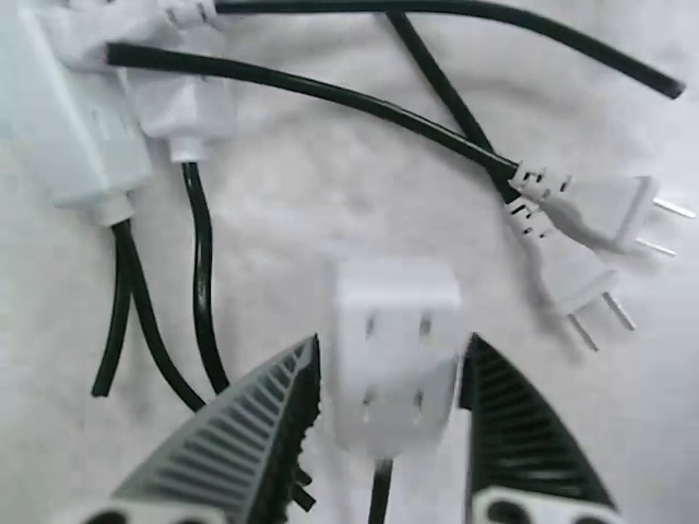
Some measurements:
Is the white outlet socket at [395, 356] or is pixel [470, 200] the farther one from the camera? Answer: Pixel [470, 200]
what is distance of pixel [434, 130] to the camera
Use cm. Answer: Approx. 14.2cm
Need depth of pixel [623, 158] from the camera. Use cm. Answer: Approx. 14.3cm
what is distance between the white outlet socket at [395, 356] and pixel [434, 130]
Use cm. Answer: Approx. 6.6cm
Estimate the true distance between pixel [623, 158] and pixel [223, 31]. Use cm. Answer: Approx. 12.0cm
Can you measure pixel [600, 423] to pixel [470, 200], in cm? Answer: Approx. 8.3cm
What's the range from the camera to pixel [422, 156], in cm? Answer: Approx. 14.7cm
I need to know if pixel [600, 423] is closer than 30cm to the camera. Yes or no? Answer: Yes
